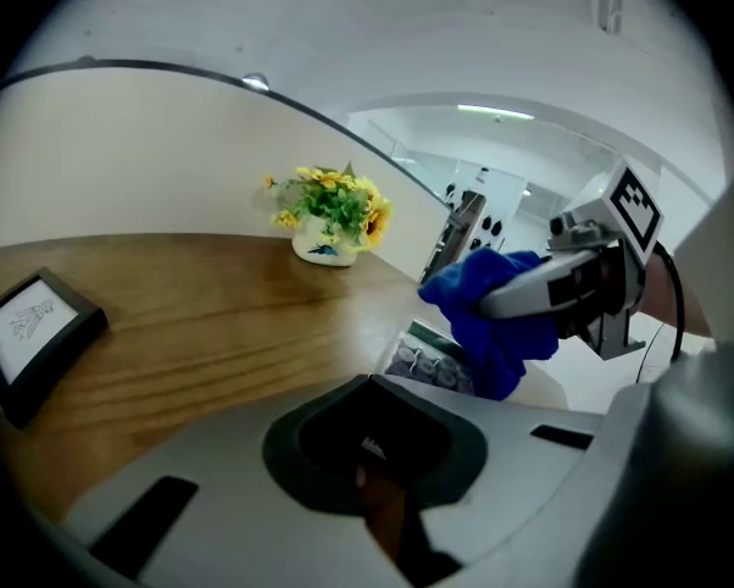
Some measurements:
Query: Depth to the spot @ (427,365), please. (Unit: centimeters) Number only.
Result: 15.1
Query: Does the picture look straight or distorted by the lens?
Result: The picture is strongly curved, as if taken through a fisheye lens.
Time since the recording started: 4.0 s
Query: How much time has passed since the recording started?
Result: 4.0 seconds
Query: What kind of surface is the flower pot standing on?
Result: It is standing on a brown wooden tabletop.
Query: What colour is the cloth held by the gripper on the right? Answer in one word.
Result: Blue
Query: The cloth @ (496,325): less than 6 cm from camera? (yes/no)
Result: No
